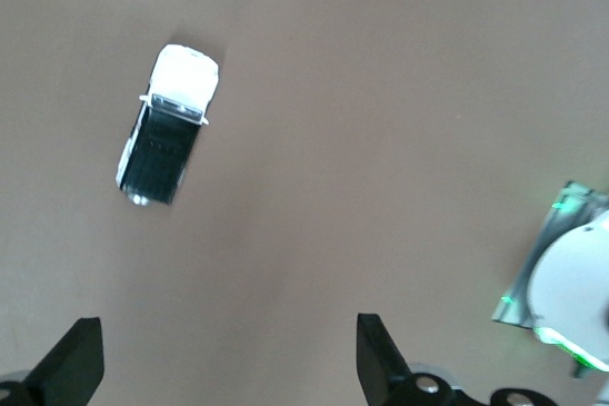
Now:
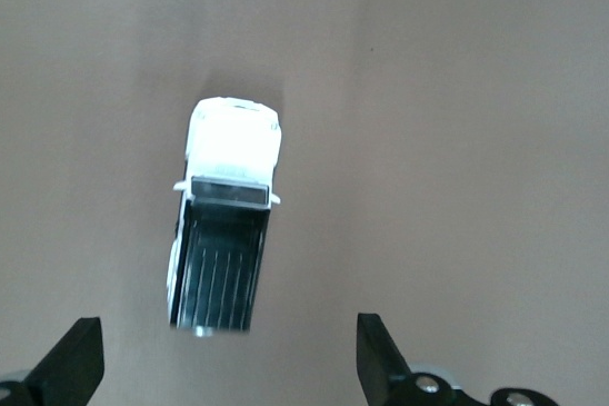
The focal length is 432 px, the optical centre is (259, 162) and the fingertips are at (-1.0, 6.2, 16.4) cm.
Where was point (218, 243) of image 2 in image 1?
[161, 140]
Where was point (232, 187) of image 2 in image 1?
[178, 106]
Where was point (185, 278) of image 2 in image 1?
[134, 158]
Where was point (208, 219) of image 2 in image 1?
[158, 122]
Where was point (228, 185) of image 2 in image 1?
[176, 104]
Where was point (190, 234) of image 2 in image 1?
[144, 130]
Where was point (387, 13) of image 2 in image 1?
[307, 16]
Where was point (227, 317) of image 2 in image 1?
[158, 192]
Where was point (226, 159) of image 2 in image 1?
[176, 89]
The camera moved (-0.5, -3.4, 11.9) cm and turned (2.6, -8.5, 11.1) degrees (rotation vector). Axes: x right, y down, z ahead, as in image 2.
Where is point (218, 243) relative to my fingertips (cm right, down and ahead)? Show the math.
In image 1: (161, 140)
Lens distortion: small
Corrected for the turn = (161, 140) rotated by (-2.6, 8.5, -11.1) degrees = (226, 173)
Shift in y = 173 - 243 = -70 px
Pixels from centre = 173 - 162 = 11 px
Depth = (focal length * move down - pixels from centre * move ahead) / shift = (432 * (-3.4) - 11 * 11.9) / (-70) = (-1468.8 - 130.9) / (-70) = -1599.7 / (-70) = 22.9 cm
Right of the camera = (x - centre x) * depth / focal length = (218 - 259) * 22.9 / 432 = -2.2 cm
Down from the camera = (y - centre y) * depth / focal length = (243 - 162) * 22.9 / 432 = 4.3 cm
Offset = (right, down, depth) - fingertips = (-2.2, 4.3, 22.9) - (-1.0, 6.2, 16.4) = (-1.2, -1.9, 6.5) cm
Between the fingers? no
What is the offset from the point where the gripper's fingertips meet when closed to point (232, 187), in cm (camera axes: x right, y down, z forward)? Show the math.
In image 1: (178, 106)
Lens distortion: small
Corrected for the turn = (178, 106) rotated by (-2.6, 8.5, -11.1) degrees = (236, 137)
Shift in y = 137 - 187 = -50 px
Pixels from centre = 137 - 162 = -25 px
Depth = (focal length * move down - pixels from centre * move ahead) / shift = (432 * (-3.4) - (-25) * 11.9) / (-50) = (-1468.8 - (-297.5)) / (-50) = -1171.3 / (-50) = 23.4 cm
Right of the camera = (x - centre x) * depth / focal length = (232 - 259) * 23.4 / 432 = -1.5 cm
Down from the camera = (y - centre y) * depth / focal length = (187 - 162) * 23.4 / 432 = 1.4 cm
Offset = (right, down, depth) - fingertips = (-1.5, 1.4, 23.4) - (-1.0, 6.2, 16.4) = (-0.5, -4.8, 7.0) cm
Between the fingers? no
